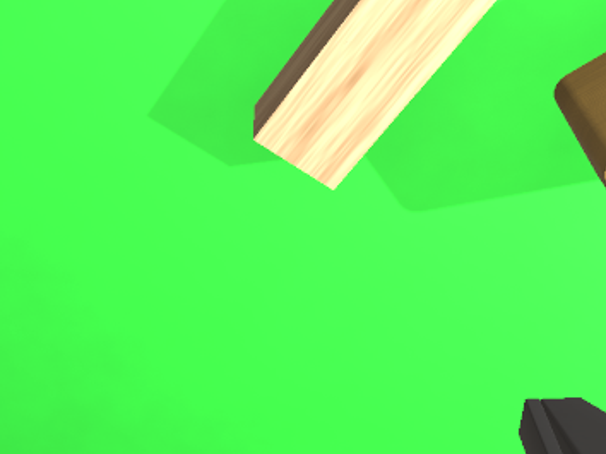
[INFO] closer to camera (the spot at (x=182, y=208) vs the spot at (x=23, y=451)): the spot at (x=182, y=208)
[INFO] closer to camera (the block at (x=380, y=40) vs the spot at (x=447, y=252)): the block at (x=380, y=40)
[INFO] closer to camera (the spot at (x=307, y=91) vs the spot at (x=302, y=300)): the spot at (x=307, y=91)
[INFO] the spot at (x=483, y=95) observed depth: 45.9 cm
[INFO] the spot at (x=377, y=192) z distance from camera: 48.8 cm
